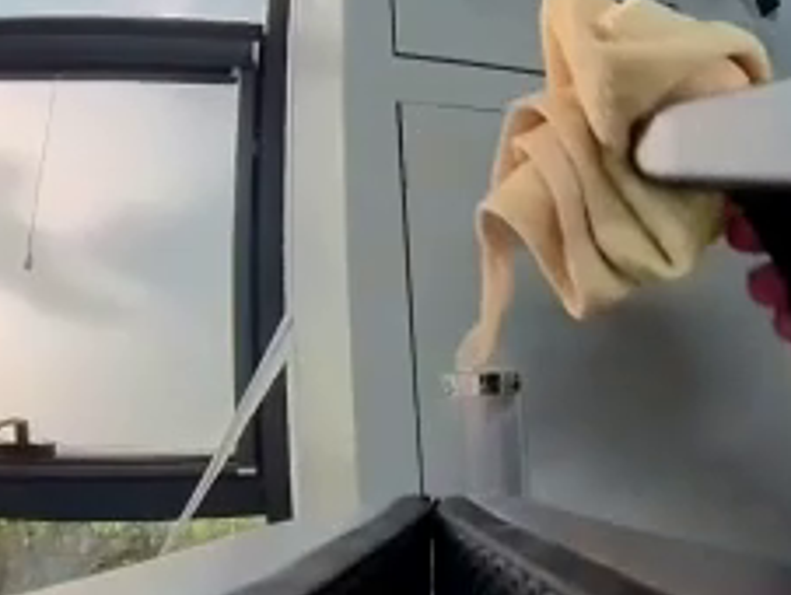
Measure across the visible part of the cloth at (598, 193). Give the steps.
Physical size ~ 8.7 cm
Edge pixels: (495, 164), (724, 230)
Size in the image = sqrt((724 - 495)**2 + (230 - 164)**2) = 238 px
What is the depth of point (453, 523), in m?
0.10
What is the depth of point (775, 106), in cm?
12.7
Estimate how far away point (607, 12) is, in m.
0.16
